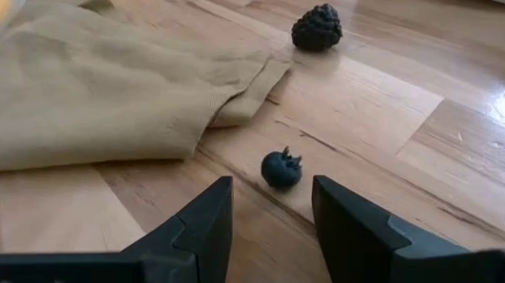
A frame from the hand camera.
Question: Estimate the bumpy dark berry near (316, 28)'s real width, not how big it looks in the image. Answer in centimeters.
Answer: 2.6

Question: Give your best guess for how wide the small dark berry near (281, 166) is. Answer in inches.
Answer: 0.6

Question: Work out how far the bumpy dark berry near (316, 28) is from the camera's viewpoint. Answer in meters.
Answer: 0.163

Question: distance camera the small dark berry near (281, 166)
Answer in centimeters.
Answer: 11.2

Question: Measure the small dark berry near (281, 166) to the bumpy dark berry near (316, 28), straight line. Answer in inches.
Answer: 3.5

